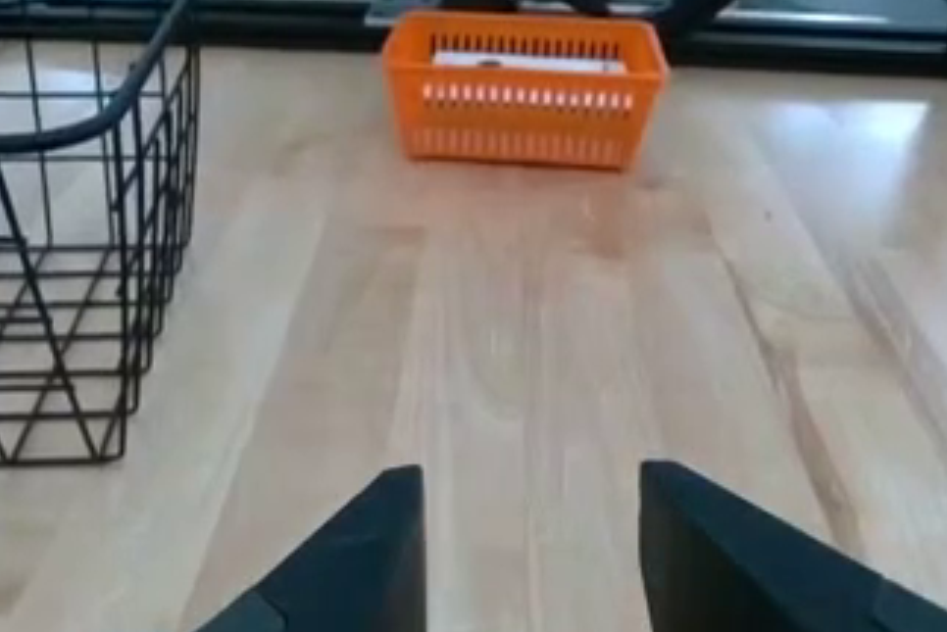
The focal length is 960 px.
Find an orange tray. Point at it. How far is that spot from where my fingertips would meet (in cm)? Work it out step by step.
Where the fingertips would meet: pixel (525, 494), depth ≈ 11.0 cm
Orange tray: pixel (492, 110), depth ≈ 51.4 cm
Forward = object depth − fingertip depth = 51.4 − 11.0 = 40.4 cm
Right of the fingertips ≈ 2.0 cm
Down from the fingertips ≈ -13.6 cm
Straight-line distance = √(forward² + right² + down²) = √(40.4² + 2.0² + (-13.6)²) = 42.7 cm
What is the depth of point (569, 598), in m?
0.271
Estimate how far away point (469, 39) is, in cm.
59.9
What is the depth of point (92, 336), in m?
0.378
